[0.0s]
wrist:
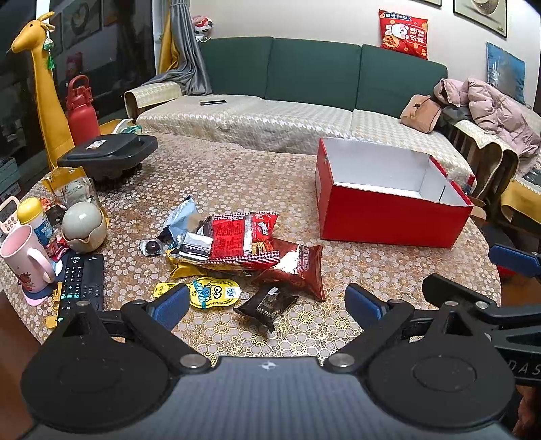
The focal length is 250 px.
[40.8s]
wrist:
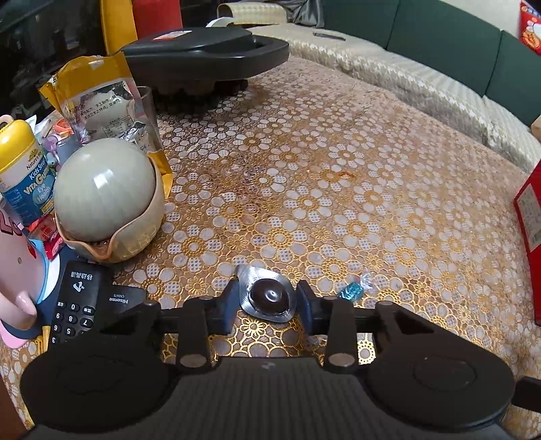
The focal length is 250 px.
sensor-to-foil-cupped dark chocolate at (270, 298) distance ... 14.9 centimeters
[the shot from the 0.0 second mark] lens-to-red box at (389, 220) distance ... 37.5 centimeters
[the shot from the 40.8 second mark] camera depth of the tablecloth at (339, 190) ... 23.2 centimeters
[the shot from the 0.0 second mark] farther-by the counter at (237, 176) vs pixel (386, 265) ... 21.0 centimeters
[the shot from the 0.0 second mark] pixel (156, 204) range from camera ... 49.7 centimeters
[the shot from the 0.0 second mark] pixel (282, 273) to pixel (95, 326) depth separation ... 24.9 centimeters
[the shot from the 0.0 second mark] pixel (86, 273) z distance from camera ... 32.1 centimeters
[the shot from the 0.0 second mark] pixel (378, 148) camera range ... 50.8 centimeters
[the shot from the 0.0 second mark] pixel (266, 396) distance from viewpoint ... 4.8 centimeters
